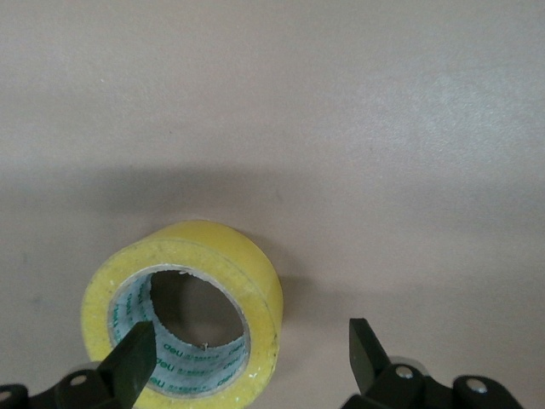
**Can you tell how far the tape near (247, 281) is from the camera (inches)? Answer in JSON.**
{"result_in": 6.3}

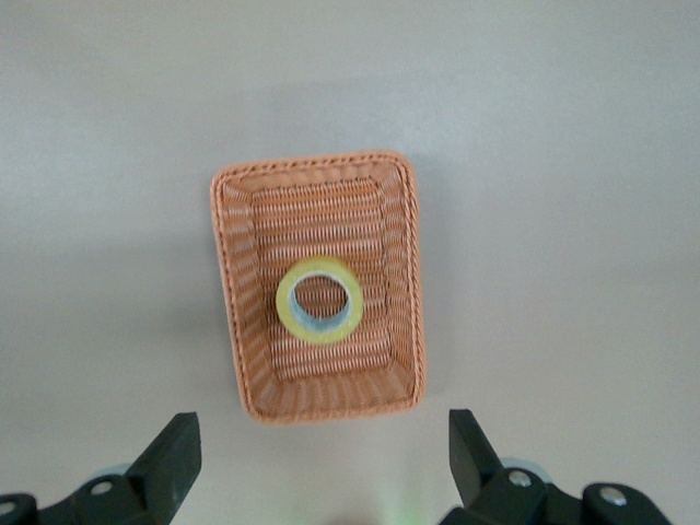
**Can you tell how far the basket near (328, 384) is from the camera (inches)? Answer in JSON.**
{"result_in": 24.0}

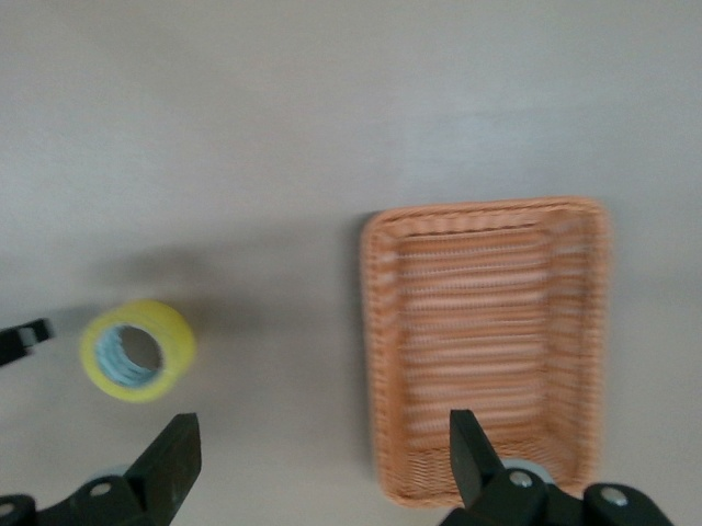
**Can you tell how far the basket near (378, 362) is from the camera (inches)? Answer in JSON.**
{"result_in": 18.0}

